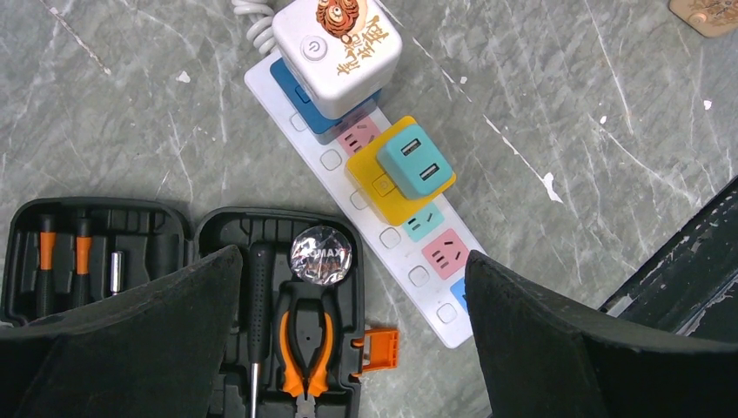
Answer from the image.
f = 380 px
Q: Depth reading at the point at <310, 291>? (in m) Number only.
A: 0.339
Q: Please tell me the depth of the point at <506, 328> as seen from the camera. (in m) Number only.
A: 0.104
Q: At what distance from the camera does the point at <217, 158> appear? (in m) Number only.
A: 0.346
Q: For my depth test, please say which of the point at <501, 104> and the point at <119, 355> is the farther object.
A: point at <501, 104>
